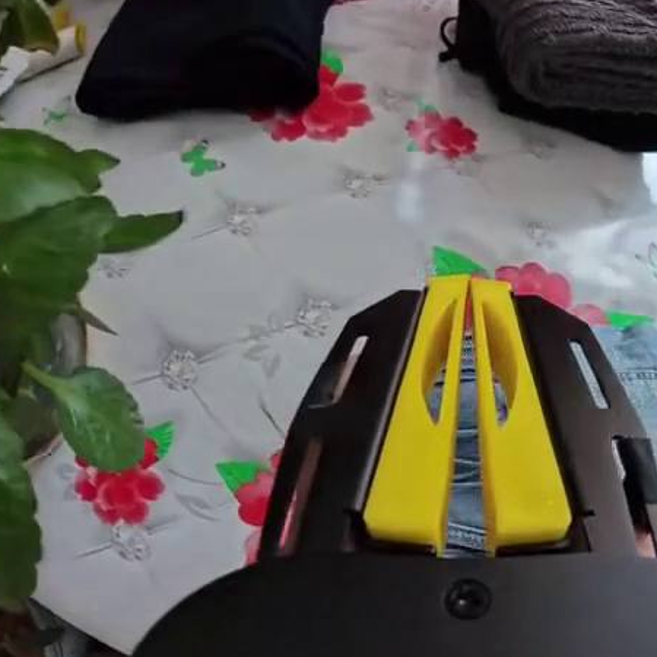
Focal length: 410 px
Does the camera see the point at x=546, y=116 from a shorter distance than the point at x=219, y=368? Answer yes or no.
no
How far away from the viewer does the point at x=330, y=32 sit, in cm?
The point at x=330, y=32 sits about 49.9 centimeters away.
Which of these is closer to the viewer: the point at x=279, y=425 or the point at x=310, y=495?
The point at x=310, y=495 is nearer the lens.
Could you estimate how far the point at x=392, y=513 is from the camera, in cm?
6.7 centimeters.
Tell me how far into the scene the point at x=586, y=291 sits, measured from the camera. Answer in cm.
About 35.0 centimeters from the camera.
